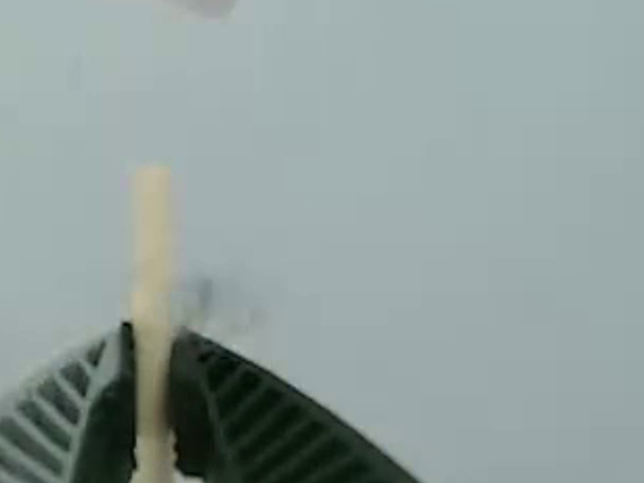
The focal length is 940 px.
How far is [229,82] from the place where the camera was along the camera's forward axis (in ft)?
1.244

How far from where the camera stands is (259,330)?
451mm

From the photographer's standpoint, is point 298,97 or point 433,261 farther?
point 433,261

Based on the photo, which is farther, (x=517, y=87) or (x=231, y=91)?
(x=517, y=87)

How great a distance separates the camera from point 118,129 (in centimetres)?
36.5

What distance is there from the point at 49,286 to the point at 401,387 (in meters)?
0.215

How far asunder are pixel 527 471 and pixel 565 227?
0.176 metres

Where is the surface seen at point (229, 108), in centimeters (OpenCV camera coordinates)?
(-3.8, -5.5, 38.5)

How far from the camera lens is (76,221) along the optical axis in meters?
0.375

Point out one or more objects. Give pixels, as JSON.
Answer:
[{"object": "chopstick", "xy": [152, 253]}]

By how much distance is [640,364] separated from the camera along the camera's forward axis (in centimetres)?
61.7

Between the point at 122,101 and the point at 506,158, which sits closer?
the point at 122,101

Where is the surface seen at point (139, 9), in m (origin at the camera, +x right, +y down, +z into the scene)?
(-0.068, -0.087, 0.346)

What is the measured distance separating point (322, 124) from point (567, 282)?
20.2 centimetres

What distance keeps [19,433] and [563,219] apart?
17.51 inches

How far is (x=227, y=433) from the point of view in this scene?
4.25 inches

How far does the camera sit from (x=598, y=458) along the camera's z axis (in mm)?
647

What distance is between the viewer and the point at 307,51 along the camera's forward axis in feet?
1.280
